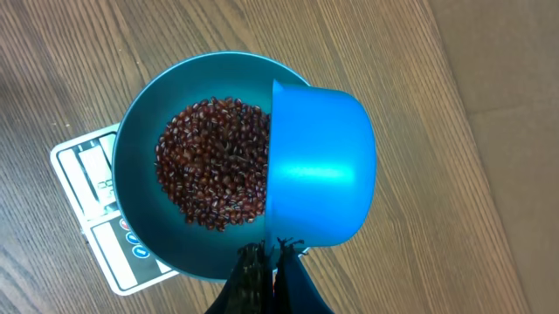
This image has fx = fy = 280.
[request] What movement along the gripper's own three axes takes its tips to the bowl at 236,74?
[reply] left 3.4cm, up 3.6cm and forward 16.3cm
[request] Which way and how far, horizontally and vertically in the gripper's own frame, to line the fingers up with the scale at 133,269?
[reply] left 13.6cm and down 13.5cm
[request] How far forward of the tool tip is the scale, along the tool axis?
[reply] 12.2cm
